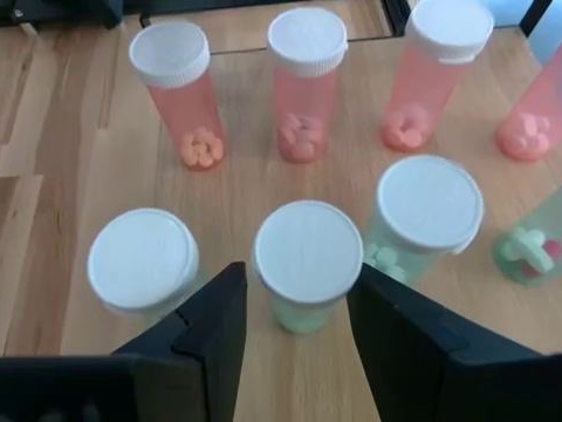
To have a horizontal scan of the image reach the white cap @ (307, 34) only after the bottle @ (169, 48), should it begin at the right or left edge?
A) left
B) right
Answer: A
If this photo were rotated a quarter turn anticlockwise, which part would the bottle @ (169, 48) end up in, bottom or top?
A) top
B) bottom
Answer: B
